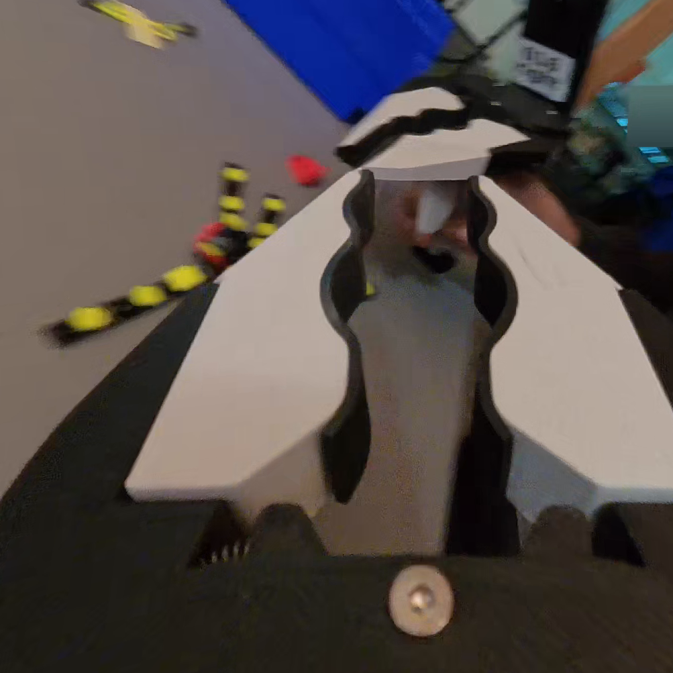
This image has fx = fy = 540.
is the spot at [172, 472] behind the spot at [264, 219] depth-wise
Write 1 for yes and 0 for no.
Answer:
0
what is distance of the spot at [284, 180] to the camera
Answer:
It's 339 millimeters away.
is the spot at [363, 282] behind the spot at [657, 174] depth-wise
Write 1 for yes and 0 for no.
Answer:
0
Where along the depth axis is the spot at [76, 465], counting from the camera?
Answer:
The camera is 76 millimeters from the spot at [76, 465].
